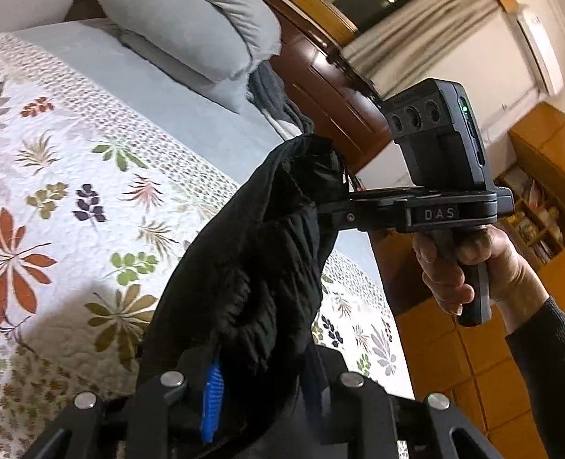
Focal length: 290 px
The camera's distance to the surface at (96, 192) comes out to 0.43 meters.
Looking through the camera, the surface at (54, 395) is about 0.20 meters away.
The actual distance between the surface at (258, 61) and the surface at (273, 246) is close to 1.14 meters.
In the comparison between the surface at (98, 355) and the surface at (258, 61), the closer to the camera is the surface at (98, 355).
Of the surface at (145, 400) and the surface at (414, 116), the camera is closer to the surface at (145, 400).
